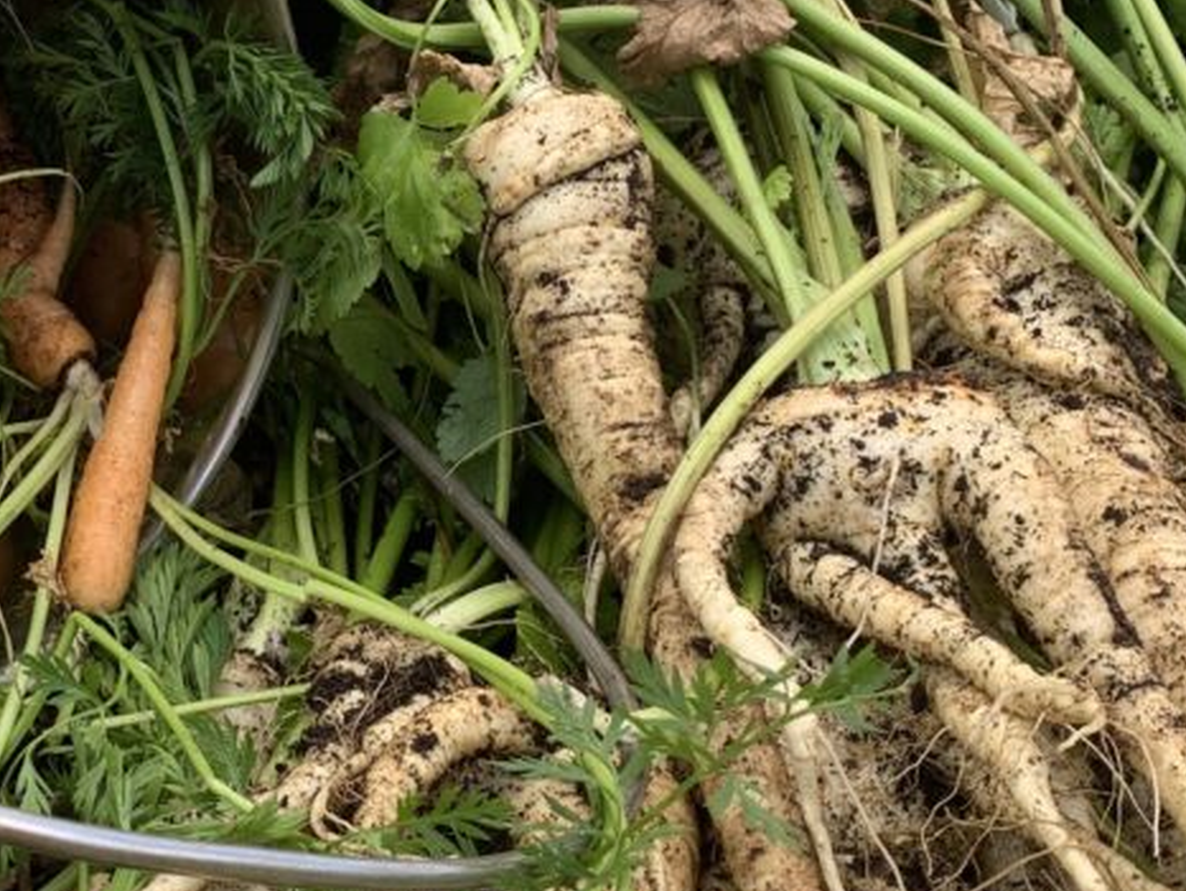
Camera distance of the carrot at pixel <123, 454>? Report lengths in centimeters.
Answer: approximately 91.6 cm
